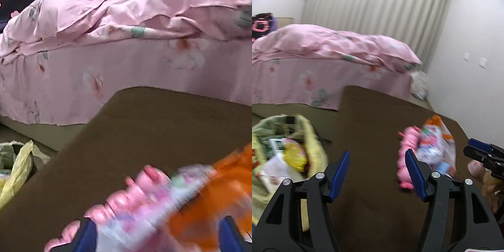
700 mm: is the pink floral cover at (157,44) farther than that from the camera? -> no
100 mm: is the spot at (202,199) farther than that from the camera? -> yes
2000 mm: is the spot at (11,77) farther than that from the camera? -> no
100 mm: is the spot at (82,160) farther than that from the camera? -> yes
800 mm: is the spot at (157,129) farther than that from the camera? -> no
